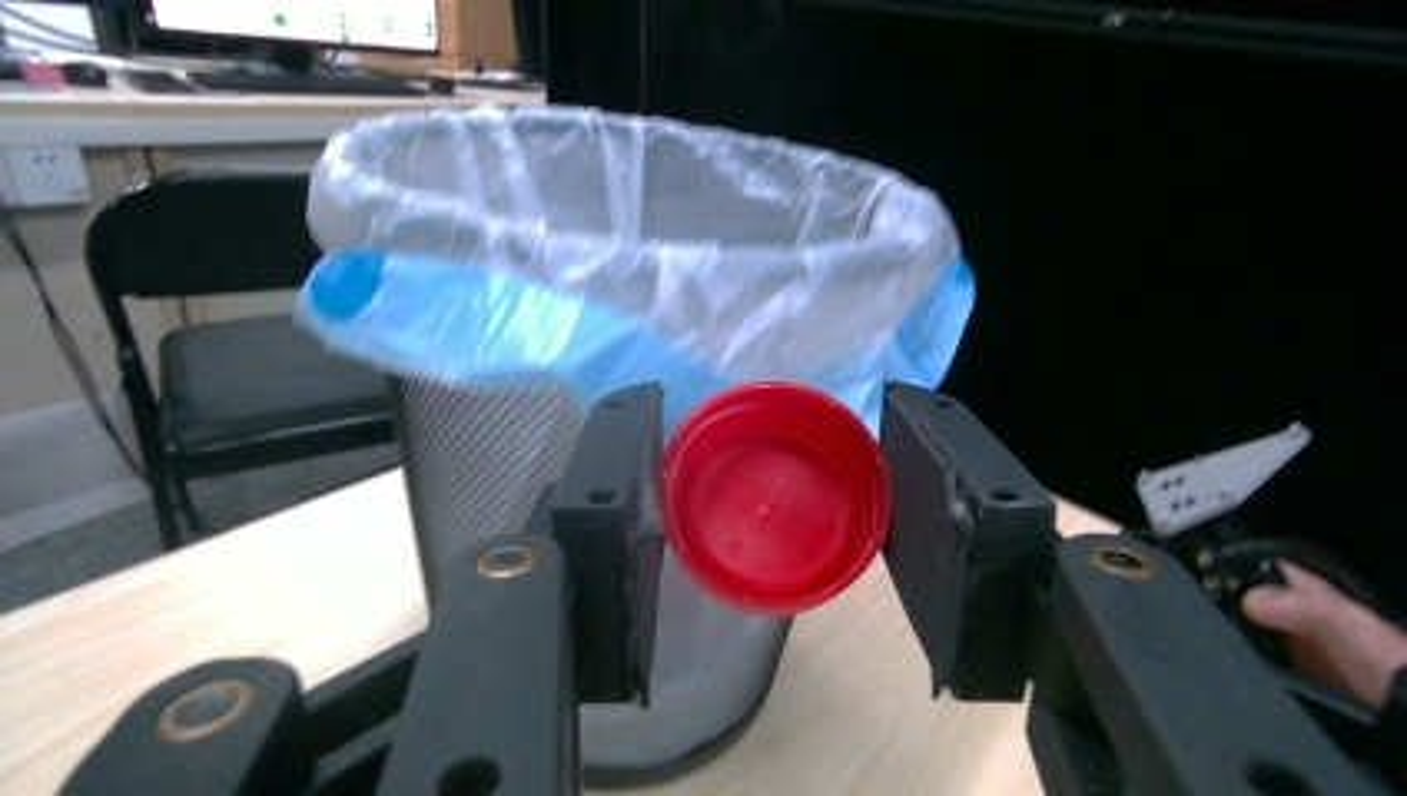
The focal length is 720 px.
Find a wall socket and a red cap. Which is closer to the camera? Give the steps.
Wall socket: pixel (44, 184), depth ≈ 111.9 cm
Red cap: pixel (774, 485), depth ≈ 10.7 cm
Comparison: 10.7 < 111.9
Closer: red cap
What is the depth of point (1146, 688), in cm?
5.4
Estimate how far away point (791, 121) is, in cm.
149.8
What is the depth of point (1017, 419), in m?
1.327
